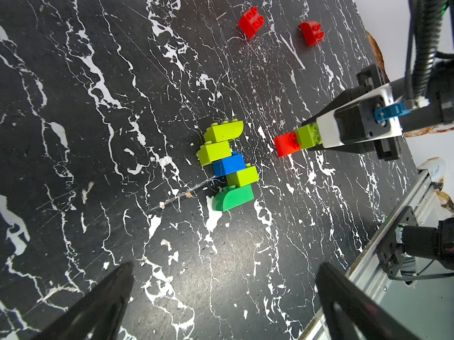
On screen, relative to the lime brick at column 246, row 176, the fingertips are lower.
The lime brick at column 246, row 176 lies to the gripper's right.
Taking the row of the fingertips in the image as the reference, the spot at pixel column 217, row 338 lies below it.
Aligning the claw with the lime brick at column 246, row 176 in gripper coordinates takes 3 centimetres right and 3 centimetres down.
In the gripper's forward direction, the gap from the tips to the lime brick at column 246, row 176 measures 15 centimetres.
